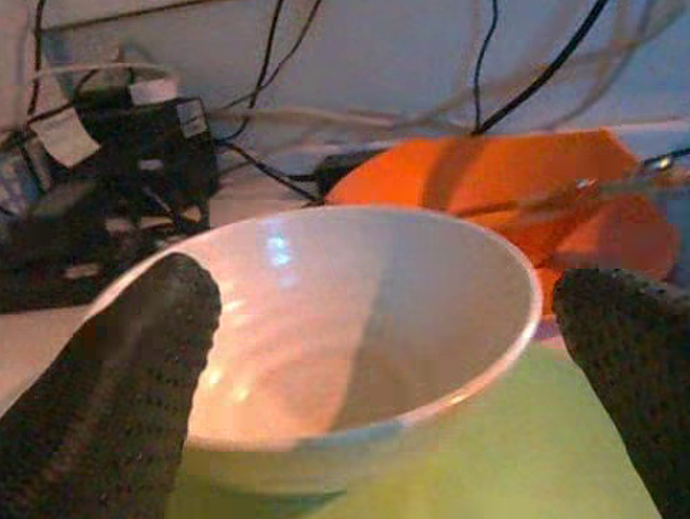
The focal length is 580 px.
From the camera, how far is point <416, 415>?
Answer:
151mm.
From the camera, how far is point <373, 107>?
Answer:
578mm.
From the camera, how far is point <572, 199>?
Answer:
289mm.
From the camera, how far is point <587, 89>?
Answer:
515mm.
From the camera, how far is point <13, 136>?
Answer:
556mm.
From the camera, how far is point <306, 318>?
Answer:
277mm.
